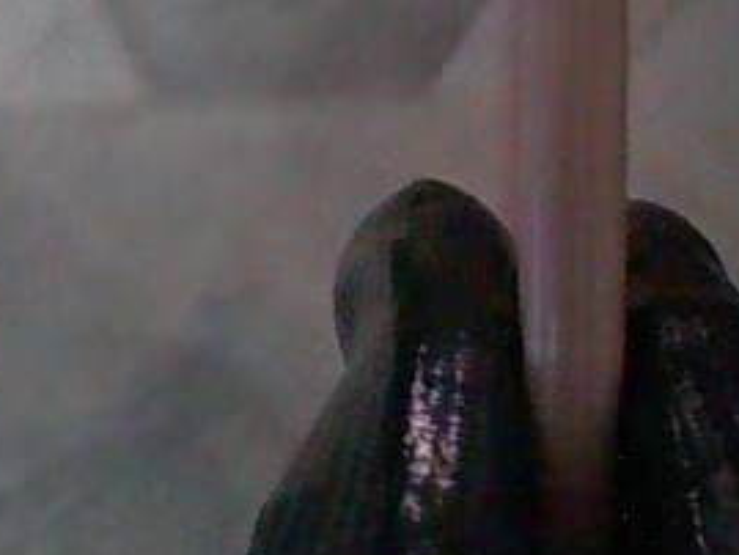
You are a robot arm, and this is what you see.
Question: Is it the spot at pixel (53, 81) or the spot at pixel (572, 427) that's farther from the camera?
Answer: the spot at pixel (53, 81)

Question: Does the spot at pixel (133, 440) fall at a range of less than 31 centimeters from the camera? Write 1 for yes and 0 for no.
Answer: 0

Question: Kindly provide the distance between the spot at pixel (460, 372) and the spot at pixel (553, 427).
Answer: 0.7 centimeters

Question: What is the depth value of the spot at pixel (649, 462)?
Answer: 6.6 centimeters

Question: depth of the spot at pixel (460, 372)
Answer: 6.8 centimeters

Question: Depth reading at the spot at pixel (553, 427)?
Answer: 7.0 centimeters

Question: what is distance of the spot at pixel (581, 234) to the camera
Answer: 7.0 centimeters

